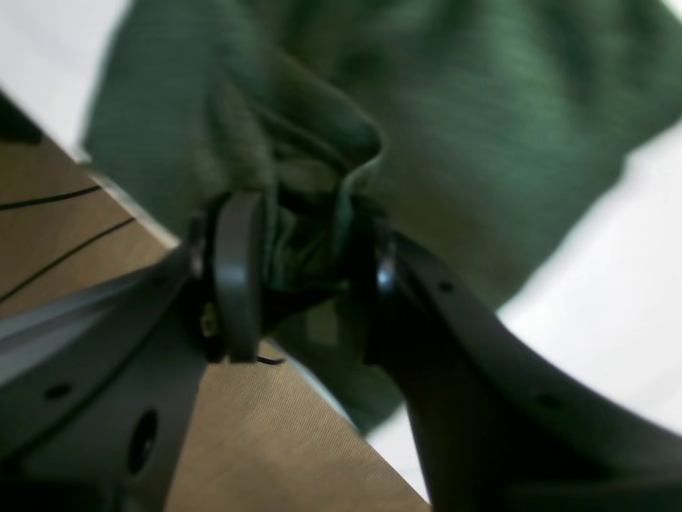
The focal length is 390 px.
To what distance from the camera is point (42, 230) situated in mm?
1136

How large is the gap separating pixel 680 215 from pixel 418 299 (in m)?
0.153

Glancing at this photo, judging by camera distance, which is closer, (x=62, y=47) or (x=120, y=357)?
(x=120, y=357)

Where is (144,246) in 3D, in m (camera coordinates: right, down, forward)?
(-0.589, -0.029, 1.110)

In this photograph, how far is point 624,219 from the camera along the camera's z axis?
0.579 feet

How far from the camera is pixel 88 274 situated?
1160 millimetres

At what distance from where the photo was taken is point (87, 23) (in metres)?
0.189

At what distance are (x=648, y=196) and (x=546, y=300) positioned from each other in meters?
0.057

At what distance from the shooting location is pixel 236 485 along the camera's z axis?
1.241 m

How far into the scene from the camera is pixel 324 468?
118.0 cm

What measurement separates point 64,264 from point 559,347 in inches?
54.72

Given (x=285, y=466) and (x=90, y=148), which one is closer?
(x=90, y=148)

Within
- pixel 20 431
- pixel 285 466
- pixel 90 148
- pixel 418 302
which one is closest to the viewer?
pixel 20 431

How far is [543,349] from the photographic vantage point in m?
0.194

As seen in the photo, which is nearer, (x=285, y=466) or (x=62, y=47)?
(x=62, y=47)

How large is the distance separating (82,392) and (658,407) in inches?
9.21

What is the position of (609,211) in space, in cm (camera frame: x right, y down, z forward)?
(11.2, -1.9, 17.6)

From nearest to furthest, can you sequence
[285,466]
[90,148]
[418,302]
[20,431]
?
[20,431] → [418,302] → [90,148] → [285,466]

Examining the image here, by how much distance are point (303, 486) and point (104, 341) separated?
4.402 feet

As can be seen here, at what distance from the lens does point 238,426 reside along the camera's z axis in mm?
1186

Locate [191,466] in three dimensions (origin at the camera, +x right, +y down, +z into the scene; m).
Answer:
(-0.501, 0.705, 1.251)

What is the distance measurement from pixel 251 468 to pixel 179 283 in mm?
1347

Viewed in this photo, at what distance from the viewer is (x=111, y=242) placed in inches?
44.21
